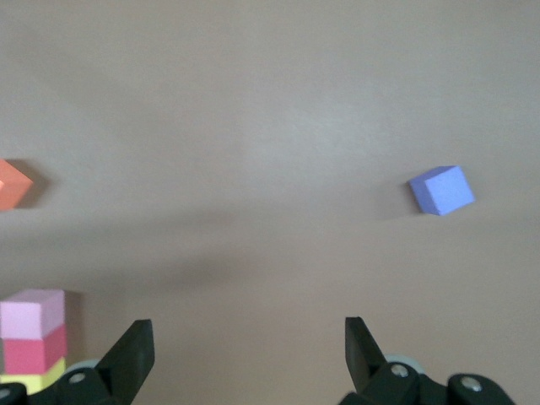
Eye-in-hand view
In this wrist-cam shot, should you move up or down to point straight at the light blue block at column 441, row 190?
A: up
B: down
Answer: A
The light blue block at column 441, row 190 sideways from the fingers: how far?
A: left by 27.8 centimetres
B: right by 27.8 centimetres
Answer: B
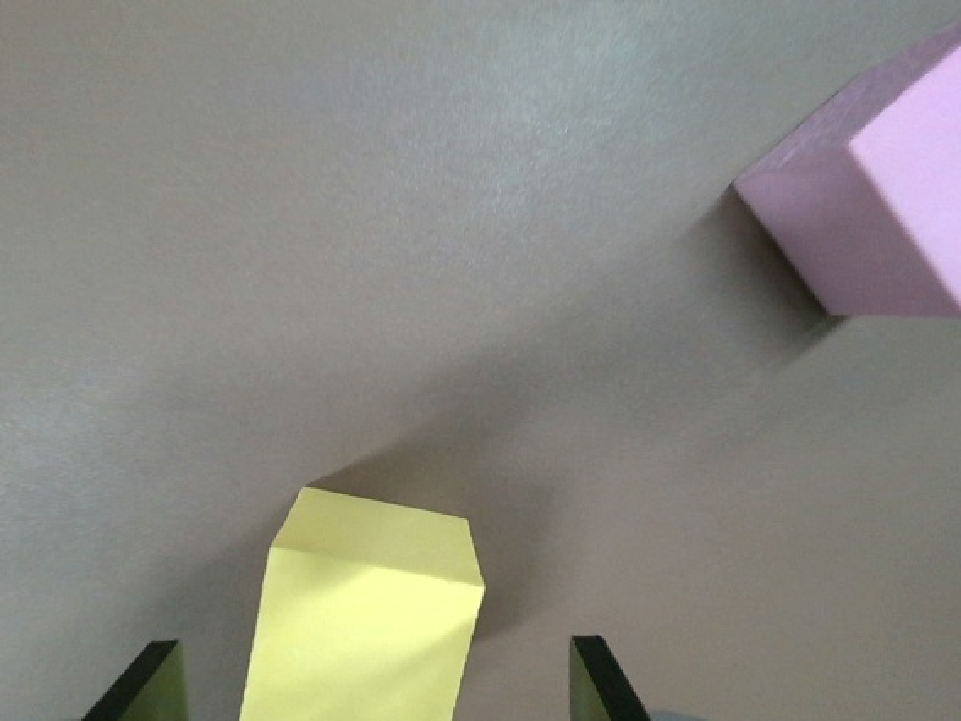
In this wrist-cam shot, should you move up or down to point straight at the pink block at column 856, row 193?
A: up
B: down
Answer: A
The pink block at column 856, row 193 sideways from the fingers: how far?
A: right by 13.1 centimetres
B: left by 13.1 centimetres
Answer: A
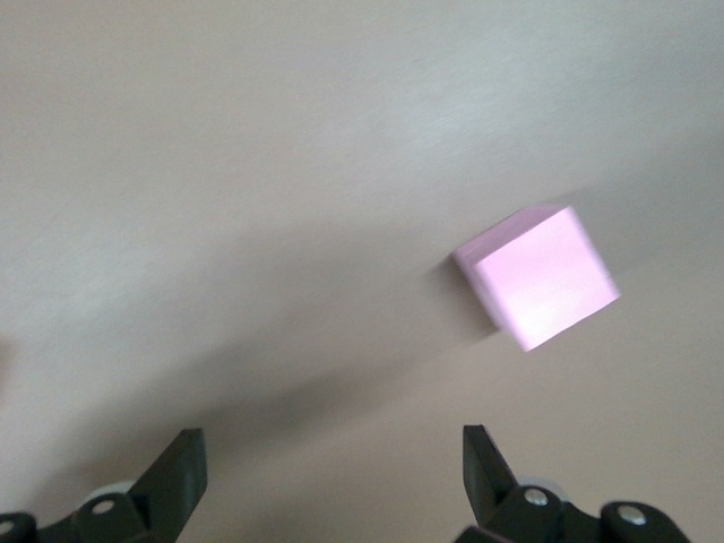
In this wrist-cam shot, should you move up or down to point straight at the pink block at column 536, row 272?
A: down
B: up
Answer: B
The pink block at column 536, row 272 sideways from the fingers: how far?
A: left by 10.8 centimetres
B: right by 10.8 centimetres
Answer: B
